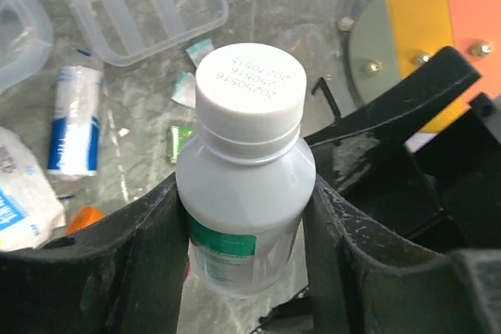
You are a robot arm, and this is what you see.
To pick up the white bottle at (245, 170), how wide is it across? I need it in mm. Return JSON.
Answer: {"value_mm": 43}
Find which of the white bottle at (245, 170) and the orange cap lies farther from the camera. Return JSON.
Answer: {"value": "orange cap"}
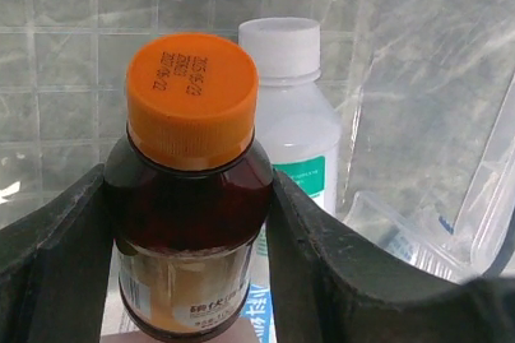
To pick up the orange cap, how wide is it across? I need it in mm. Return JSON.
Answer: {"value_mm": 26}
Find which of the orange cap and the white bottle lies farther from the camera. Return JSON.
Answer: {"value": "white bottle"}
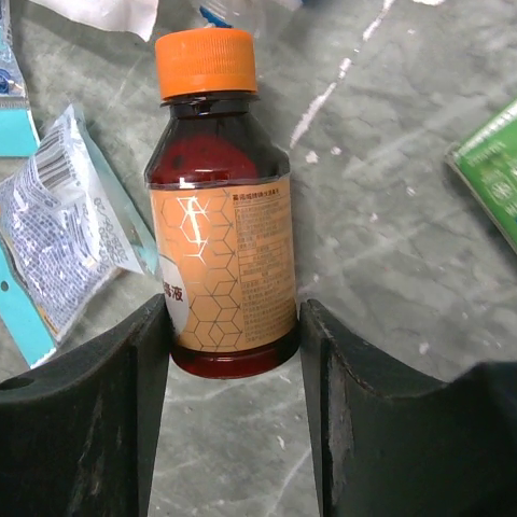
To pick up the bottle at (217, 172), how wide is it across? I need it in mm. Return JSON.
Answer: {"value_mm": 41}
